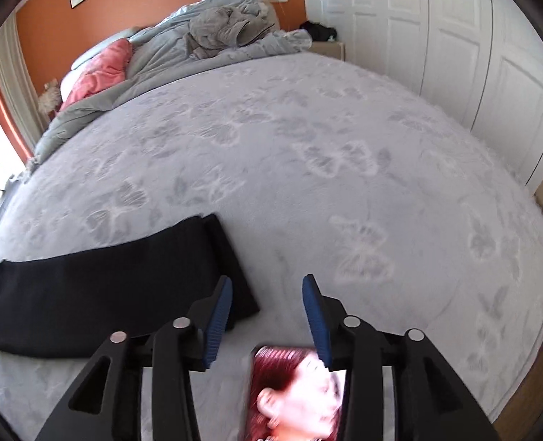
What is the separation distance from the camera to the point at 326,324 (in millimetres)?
76

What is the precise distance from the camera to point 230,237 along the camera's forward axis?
216 millimetres

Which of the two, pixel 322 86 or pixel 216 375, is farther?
pixel 322 86

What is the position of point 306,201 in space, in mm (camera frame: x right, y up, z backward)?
(38, 21, -235)

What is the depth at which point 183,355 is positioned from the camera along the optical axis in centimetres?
6.0

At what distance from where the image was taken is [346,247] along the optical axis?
0.642 feet

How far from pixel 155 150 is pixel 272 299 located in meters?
0.347

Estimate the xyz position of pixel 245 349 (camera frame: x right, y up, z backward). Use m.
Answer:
(-0.019, -0.099, -0.148)

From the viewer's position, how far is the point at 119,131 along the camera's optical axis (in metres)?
0.487

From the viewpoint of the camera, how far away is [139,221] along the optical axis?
0.805ft

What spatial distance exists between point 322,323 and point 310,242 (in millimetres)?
127

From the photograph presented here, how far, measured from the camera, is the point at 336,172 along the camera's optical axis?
0.851 ft

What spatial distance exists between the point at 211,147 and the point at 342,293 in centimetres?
28.3

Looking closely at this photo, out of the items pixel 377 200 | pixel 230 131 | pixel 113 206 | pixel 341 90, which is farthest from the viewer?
pixel 341 90

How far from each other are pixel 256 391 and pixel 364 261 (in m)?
0.141

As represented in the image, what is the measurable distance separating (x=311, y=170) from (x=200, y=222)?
5.76 inches

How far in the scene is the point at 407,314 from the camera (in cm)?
14.8

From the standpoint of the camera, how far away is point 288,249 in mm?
202

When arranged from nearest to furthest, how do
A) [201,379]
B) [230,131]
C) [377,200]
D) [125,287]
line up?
[201,379] → [125,287] → [377,200] → [230,131]

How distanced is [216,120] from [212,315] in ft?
1.329

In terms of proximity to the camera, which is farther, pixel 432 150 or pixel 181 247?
pixel 432 150

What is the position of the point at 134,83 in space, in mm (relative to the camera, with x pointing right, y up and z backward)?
(-658, 671, -764)

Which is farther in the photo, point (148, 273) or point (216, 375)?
point (148, 273)
